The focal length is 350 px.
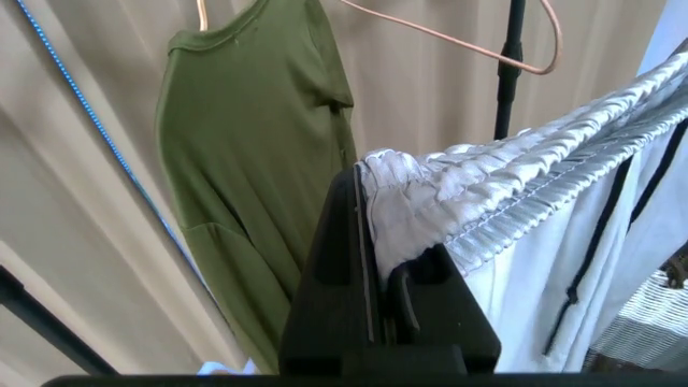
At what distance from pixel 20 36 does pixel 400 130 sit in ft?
2.271

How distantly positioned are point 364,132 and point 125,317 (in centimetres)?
70.2

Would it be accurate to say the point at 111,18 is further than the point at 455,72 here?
No

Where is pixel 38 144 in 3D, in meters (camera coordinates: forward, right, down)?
(0.591, -0.518, -0.086)

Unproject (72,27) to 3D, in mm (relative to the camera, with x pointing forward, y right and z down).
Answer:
(488, -380, -237)

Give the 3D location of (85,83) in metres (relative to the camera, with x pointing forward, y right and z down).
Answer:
(0.522, -0.386, -0.169)

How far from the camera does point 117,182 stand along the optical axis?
617 mm

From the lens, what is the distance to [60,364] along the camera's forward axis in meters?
0.799

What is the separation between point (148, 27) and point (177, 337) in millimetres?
762

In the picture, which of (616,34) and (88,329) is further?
(616,34)

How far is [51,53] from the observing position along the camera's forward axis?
19.41 inches

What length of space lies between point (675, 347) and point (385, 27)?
2.850 ft

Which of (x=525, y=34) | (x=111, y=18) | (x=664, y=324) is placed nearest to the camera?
(x=111, y=18)

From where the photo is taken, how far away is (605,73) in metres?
1.034

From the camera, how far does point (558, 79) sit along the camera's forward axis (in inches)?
37.69

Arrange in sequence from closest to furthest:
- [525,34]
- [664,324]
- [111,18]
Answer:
[111,18] < [664,324] < [525,34]

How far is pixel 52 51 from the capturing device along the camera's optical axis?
0.492 metres

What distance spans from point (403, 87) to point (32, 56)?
65.2cm

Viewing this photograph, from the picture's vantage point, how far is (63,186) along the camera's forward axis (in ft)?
2.101

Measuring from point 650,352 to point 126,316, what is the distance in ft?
3.786

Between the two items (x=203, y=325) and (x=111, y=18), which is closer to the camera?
(x=111, y=18)

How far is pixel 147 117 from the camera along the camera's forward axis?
607 millimetres

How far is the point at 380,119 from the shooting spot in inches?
31.85
